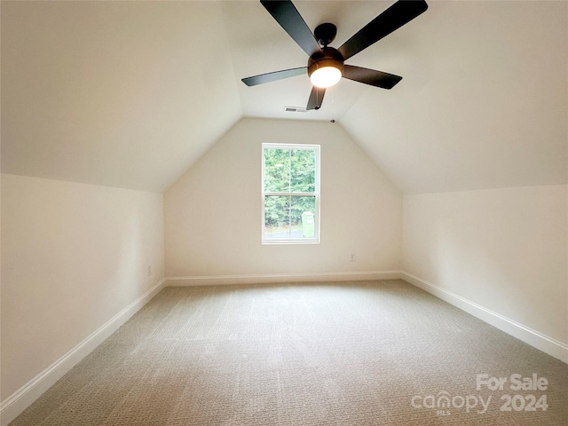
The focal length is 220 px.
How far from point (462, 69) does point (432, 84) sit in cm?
25

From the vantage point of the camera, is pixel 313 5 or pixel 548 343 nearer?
pixel 313 5

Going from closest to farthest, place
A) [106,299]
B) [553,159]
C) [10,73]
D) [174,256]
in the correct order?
[10,73], [553,159], [106,299], [174,256]

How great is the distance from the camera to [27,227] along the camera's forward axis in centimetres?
129

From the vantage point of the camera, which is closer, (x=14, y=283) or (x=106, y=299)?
(x=14, y=283)

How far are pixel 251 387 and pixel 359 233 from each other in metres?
2.59

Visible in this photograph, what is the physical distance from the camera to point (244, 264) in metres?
3.29

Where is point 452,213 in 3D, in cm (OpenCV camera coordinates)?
(198, 1, 263)

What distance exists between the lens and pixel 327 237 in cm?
341

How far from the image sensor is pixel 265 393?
136 centimetres

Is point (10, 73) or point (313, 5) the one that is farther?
point (313, 5)

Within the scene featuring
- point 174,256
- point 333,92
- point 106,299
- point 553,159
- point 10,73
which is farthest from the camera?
point 174,256

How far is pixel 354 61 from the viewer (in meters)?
1.93

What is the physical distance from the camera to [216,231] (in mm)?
3230

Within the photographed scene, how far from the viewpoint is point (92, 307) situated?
182 cm

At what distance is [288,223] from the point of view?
3.45 metres

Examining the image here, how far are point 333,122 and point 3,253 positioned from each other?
3.50 m

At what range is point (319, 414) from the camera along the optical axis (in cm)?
122

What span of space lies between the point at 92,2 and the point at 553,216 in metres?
3.12

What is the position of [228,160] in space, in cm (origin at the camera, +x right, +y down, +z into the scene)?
(-80, -77, 323)

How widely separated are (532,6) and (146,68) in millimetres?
2106

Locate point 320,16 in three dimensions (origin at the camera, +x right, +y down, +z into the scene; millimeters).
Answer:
(250, -1335, 1514)

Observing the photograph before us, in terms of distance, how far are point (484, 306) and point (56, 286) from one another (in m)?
3.66
